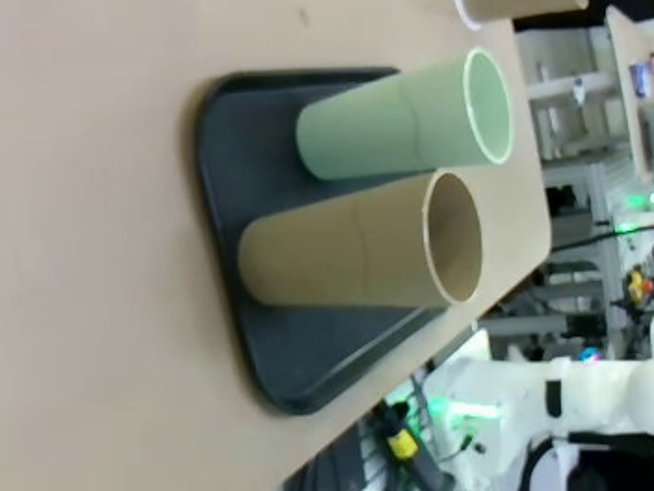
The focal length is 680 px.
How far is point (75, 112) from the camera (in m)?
0.361
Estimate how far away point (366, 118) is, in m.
0.491
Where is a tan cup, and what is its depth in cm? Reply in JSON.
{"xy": [400, 242], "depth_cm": 39.3}
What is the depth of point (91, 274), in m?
0.374
